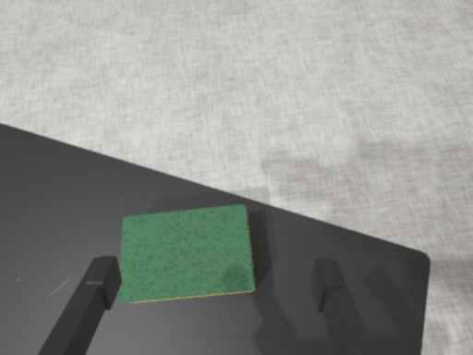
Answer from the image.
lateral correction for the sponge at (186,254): Left.
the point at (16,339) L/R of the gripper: Left.
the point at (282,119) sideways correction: Right by 6 cm.
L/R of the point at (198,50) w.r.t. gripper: Left.
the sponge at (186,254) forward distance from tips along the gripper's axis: 8 cm.
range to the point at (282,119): 33 cm.
